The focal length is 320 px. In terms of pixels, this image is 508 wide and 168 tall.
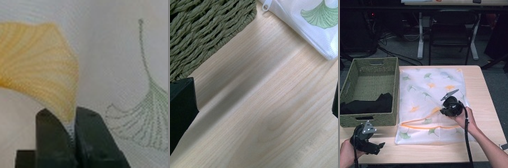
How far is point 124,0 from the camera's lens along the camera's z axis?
0.19 metres

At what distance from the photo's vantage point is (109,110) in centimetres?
16.2

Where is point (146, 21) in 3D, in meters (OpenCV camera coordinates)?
(0.032, -0.033, 0.181)

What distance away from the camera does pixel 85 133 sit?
91 millimetres

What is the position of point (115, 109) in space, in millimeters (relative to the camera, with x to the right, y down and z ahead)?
(15, 13, 162)

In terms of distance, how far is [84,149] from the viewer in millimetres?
82

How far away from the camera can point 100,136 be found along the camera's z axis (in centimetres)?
9.0

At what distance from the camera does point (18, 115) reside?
0.16 metres

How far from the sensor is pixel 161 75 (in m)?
0.17

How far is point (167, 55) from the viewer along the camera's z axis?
0.17m

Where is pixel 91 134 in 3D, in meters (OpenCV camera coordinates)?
(0.002, 0.014, 0.090)

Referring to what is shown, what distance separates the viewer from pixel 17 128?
15.7 centimetres

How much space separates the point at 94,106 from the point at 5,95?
0.05 meters
